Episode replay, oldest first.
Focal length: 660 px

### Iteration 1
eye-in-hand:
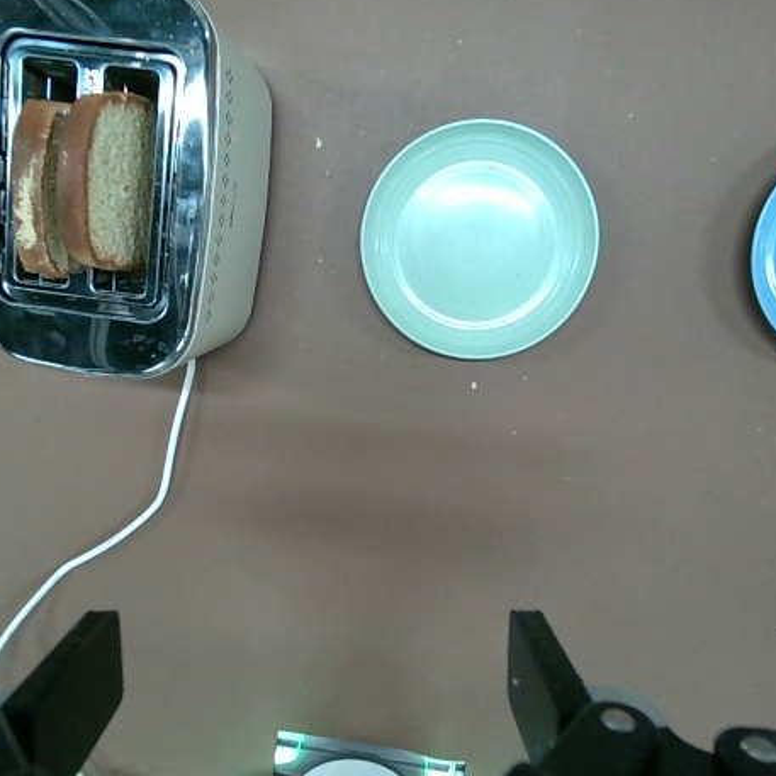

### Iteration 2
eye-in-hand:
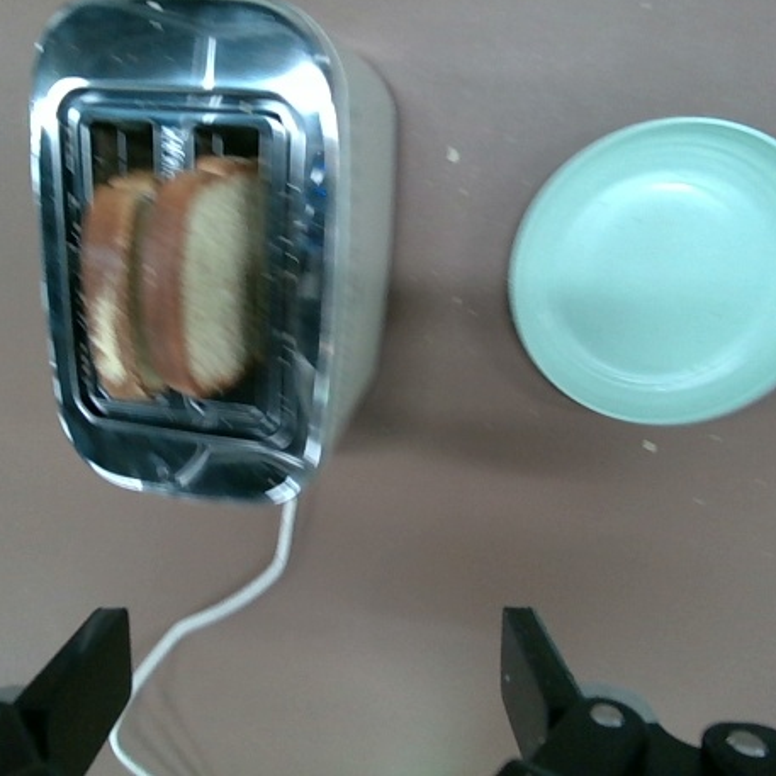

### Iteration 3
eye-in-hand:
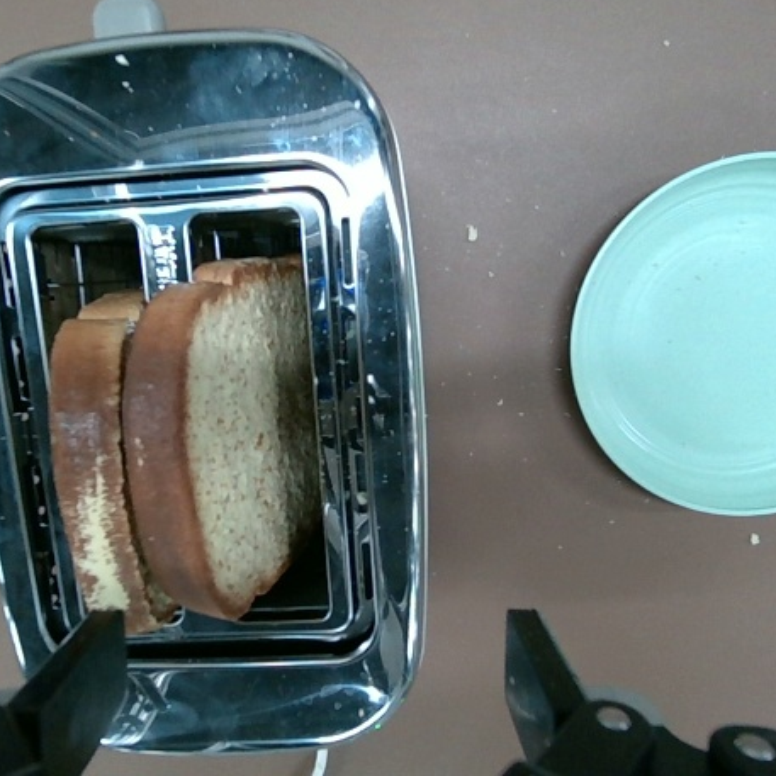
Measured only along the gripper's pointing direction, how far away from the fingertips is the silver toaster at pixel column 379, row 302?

4.9 centimeters

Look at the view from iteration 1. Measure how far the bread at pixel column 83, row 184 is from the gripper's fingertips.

30.3 centimeters

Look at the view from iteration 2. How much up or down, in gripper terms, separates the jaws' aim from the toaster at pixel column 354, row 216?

12.7 centimeters up

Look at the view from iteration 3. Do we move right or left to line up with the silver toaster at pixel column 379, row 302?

Right

